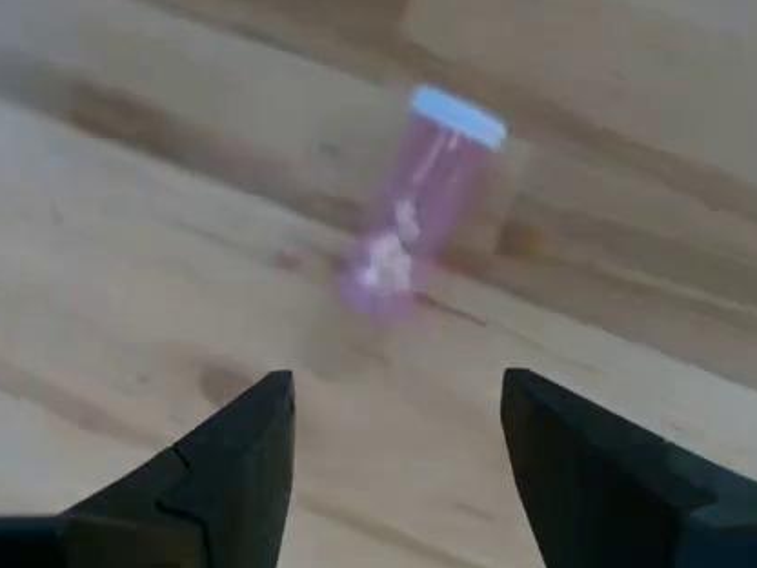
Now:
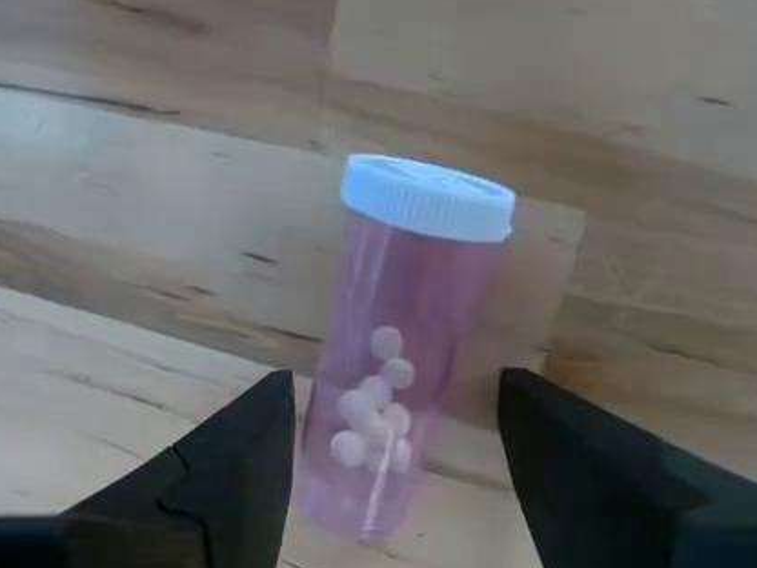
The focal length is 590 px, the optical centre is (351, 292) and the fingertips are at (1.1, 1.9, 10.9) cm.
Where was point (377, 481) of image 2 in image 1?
[382, 302]
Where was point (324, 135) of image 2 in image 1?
[387, 77]
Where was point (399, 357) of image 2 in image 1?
[411, 220]
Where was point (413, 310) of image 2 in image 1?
[428, 194]
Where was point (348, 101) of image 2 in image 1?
[408, 57]
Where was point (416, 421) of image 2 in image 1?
[416, 265]
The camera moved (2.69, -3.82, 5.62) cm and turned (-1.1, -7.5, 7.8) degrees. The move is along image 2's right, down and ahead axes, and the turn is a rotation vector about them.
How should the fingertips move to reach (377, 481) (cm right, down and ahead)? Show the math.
Match in image 1: (382, 302)
Lens distortion: small
Corrected for the turn = (382, 302) rotated by (1.1, 7.5, -7.8) degrees = (461, 281)
Disparity in y = 281 − 481 = -200 px
Pixels from centre = 281 − 292 = -11 px
Depth = (focal length × move down − pixels from centre × move ahead) ÷ disparity = (590 × (-3.82) − (-11) × 5.62) ÷ (-200) = (-2253.8 − (-61.82)) ÷ (-200) = -2191.98 ÷ (-200) = 11.0 cm
Right of the camera = (x − centre x) × depth ÷ focal length = (377 − 351) × 11.0 ÷ 590 = 0.5 cm
Down from the camera = (y − centre y) × depth ÷ focal length = (481 − 292) × 11.0 ÷ 590 = 3.5 cm
From the fingertips = (right, down, depth) − fingertips = (0.5, 3.5, 11.0) − (1.1, 1.9, 10.9) = (-0.6, 1.6, 0.1) cm
Would the fingertips close on that exact spot? maybe
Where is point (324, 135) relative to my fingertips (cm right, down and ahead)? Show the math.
Match in image 1: (387, 77)
Lens distortion: small
Corrected for the turn = (387, 77) rotated by (1.1, 7.5, -7.8) degrees = (435, 53)
Disparity in x = 435 − 324 = 111 px
Pixels from centre = 435 − 351 = 84 px
Depth = (focal length × move right − pixels from centre × move ahead) ÷ disparity = (590 × 2.69 − 84 × 5.62) ÷ 111 = (1587.1 − 472.08) ÷ 111 = 1115.02 ÷ 111 = 10.0 cm
Right of the camera = (x − centre x) × depth ÷ focal length = (324 − 351) × 10.0 ÷ 590 = -0.5 cm
Down from the camera = (y − centre y) × depth ÷ focal length = (135 − 292) × 10.0 ÷ 590 = -2.7 cm
From the fingertips = (right, down, depth) − fingertips = (-0.5, -2.7, 10.0) − (1.1, 1.9, 10.9) = (-1.6, -4.6, -0.9) cm
Would the fingertips close on that exact spot? no
